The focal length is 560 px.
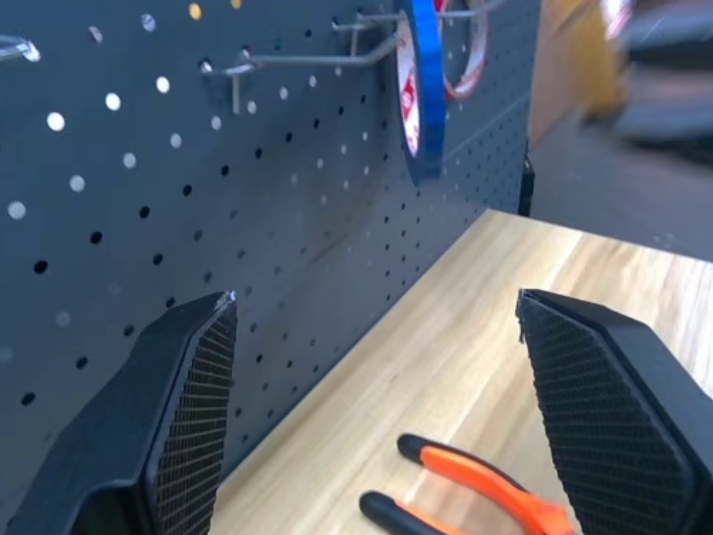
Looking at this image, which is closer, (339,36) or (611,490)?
(611,490)

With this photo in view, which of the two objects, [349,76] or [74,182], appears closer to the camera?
[74,182]

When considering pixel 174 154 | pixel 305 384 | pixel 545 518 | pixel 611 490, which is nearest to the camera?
pixel 611 490

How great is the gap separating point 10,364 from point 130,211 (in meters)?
0.073

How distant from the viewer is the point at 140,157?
0.732 feet

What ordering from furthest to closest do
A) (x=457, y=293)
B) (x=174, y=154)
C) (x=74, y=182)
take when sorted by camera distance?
1. (x=457, y=293)
2. (x=174, y=154)
3. (x=74, y=182)

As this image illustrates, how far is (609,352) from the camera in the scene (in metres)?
0.078

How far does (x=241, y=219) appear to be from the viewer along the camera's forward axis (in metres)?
0.286

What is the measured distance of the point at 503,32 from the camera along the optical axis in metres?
0.517

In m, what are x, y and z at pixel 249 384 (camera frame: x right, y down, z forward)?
(-0.064, 0.070, 0.336)

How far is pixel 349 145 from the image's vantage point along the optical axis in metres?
0.352

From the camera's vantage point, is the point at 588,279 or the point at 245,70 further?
the point at 588,279

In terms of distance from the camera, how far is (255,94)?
269 millimetres

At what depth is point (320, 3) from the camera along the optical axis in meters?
0.290

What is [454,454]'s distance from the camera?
0.329 meters

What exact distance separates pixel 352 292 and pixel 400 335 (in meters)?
0.060

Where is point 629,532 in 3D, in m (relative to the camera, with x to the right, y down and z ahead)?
(0.034, 0.033, 0.071)

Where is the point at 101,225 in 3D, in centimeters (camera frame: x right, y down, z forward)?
(-10.1, -1.7, 21.8)

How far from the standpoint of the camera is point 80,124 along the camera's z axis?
0.649 feet

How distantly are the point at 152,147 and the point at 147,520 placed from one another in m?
0.193

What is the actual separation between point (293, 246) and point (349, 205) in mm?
60

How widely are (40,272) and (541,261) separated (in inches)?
16.98

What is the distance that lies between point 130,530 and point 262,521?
27.7 centimetres
